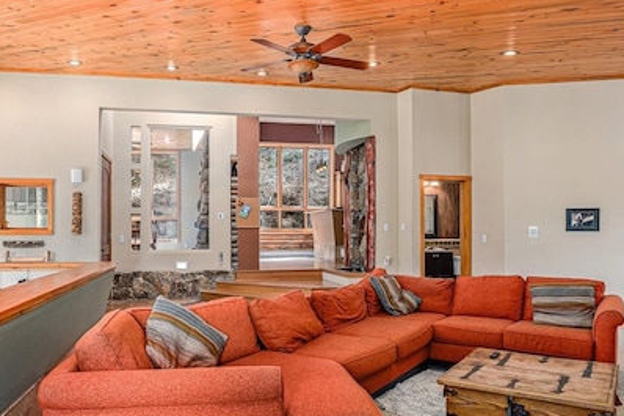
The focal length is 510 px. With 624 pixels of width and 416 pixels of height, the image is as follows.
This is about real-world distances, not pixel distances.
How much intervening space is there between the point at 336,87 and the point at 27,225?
4512mm

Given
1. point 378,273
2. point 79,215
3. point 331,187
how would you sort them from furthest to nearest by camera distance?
point 331,187 > point 79,215 > point 378,273

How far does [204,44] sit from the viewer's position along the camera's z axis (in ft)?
17.9

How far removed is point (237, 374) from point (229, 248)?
612 centimetres

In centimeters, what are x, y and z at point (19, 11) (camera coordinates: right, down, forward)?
(-260, -174, 448)

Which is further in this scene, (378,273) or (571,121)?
(571,121)

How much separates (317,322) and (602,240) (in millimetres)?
4630

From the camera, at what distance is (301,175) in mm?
13501

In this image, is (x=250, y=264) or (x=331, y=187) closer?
(x=250, y=264)

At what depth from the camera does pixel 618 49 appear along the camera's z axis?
5751 mm

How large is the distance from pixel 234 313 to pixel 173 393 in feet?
4.13

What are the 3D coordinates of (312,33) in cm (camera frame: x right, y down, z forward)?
(0, -172, 515)

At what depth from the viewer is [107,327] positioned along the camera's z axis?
2.39m

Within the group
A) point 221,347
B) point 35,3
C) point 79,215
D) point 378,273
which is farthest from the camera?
point 79,215

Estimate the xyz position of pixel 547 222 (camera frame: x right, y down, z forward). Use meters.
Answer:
(3.10, 0.20, 6.93)

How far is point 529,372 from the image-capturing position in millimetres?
3247

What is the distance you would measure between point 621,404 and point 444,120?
4.57 meters

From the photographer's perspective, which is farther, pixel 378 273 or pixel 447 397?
pixel 378 273

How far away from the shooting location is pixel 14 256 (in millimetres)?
6196

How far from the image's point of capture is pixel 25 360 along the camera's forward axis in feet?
8.38

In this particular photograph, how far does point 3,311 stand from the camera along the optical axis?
2.01m

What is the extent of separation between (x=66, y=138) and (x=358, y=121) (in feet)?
13.4

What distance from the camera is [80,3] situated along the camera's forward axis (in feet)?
14.2
